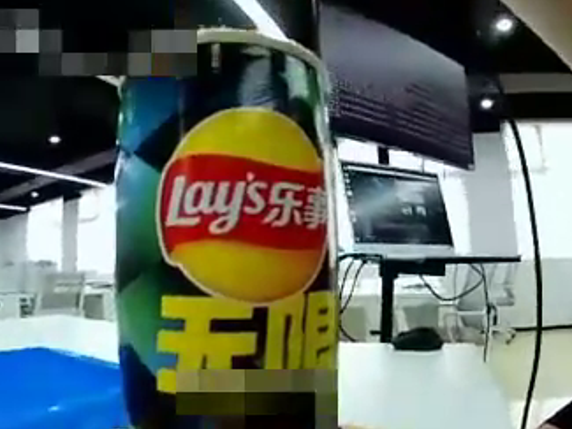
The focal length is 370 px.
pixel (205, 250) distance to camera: 3 inches
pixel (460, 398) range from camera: 13 inches
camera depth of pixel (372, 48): 35 inches
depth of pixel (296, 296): 3 inches
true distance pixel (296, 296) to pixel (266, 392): 1 inch
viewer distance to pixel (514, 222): 152 inches
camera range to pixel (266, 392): 3 inches
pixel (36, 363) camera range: 10 inches
